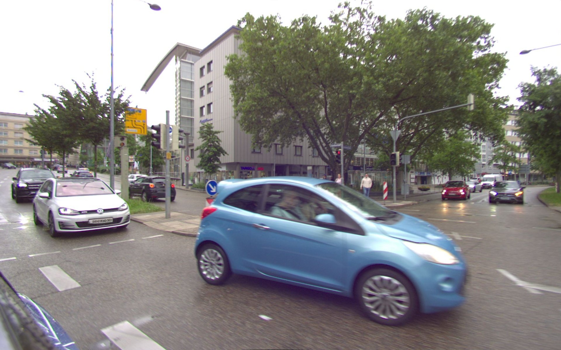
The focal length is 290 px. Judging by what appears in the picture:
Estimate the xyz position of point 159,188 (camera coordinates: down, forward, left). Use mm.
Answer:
(732, 15439, 6162)

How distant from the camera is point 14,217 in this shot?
34.0 ft

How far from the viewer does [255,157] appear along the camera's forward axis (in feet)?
133

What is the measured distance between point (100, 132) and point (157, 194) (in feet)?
16.2

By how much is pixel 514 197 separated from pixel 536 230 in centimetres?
1242

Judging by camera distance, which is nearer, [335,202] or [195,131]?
[335,202]

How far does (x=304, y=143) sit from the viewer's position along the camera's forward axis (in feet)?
152

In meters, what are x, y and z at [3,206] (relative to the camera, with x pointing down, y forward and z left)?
(1.47, 13.56, 12.67)

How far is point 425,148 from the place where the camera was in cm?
4147

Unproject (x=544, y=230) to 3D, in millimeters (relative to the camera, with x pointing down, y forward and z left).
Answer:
(1503, 8006, -7382)

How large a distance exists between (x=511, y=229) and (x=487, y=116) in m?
22.0

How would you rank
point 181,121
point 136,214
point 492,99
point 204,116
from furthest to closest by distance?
1. point 181,121
2. point 204,116
3. point 492,99
4. point 136,214

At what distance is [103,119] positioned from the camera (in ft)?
52.5

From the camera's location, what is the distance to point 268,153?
41820 millimetres

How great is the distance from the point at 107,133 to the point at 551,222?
20146mm

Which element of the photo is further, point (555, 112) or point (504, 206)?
point (555, 112)

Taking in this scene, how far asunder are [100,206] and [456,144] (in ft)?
183

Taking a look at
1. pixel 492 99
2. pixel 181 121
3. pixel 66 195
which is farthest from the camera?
pixel 181 121

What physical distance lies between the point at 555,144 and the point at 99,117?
32.9 meters

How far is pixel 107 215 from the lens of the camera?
7.55 m

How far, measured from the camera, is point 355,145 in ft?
104

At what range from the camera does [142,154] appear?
141ft

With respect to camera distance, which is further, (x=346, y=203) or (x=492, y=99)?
(x=492, y=99)
